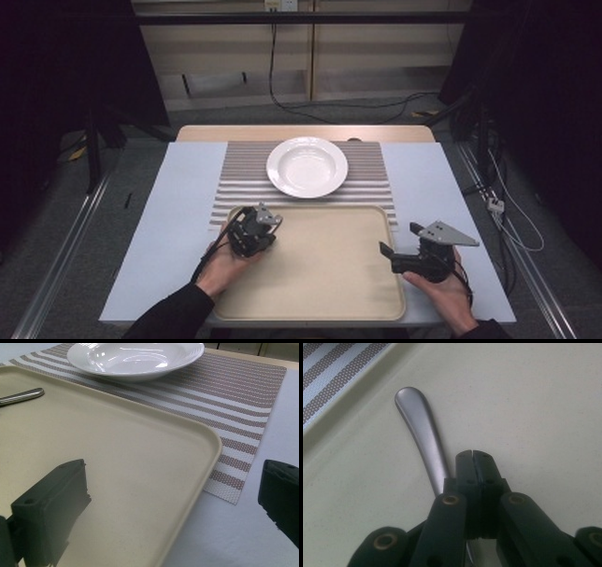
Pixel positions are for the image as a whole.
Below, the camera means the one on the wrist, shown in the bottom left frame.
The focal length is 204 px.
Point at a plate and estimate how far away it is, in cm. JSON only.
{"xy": [134, 357], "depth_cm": 35.8}
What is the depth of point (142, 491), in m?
0.16
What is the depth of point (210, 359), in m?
0.35
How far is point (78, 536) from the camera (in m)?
0.14
